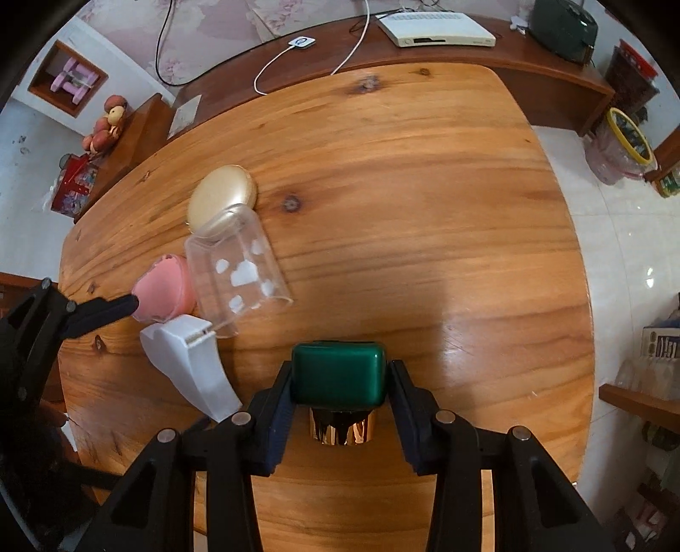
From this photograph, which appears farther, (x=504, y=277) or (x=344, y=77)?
(x=344, y=77)

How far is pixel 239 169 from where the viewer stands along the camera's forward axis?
0.138 m

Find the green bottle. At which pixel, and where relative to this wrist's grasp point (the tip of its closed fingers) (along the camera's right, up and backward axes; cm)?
[339, 373], offset (-0.3, 1.0, 3.5)

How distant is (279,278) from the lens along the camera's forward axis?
137 mm

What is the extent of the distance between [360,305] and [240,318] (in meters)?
0.069

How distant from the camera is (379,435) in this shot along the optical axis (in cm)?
12.0

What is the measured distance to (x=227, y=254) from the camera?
144 millimetres

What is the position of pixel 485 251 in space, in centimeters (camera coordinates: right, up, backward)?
(7.2, 2.5, -11.8)

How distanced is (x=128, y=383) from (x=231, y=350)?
0.441 feet

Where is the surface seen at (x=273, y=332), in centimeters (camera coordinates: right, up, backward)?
(-3.8, -1.8, -13.7)

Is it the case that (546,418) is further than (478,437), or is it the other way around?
(546,418)

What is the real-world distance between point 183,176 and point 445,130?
0.199m

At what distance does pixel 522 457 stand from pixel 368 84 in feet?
0.735

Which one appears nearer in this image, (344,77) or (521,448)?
(521,448)

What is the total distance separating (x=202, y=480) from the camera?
0.461 feet

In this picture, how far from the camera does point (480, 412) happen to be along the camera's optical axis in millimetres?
111

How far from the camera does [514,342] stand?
0.363 feet

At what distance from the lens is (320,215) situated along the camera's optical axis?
5.45 inches

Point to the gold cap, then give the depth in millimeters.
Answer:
(342, 429), 101 millimeters
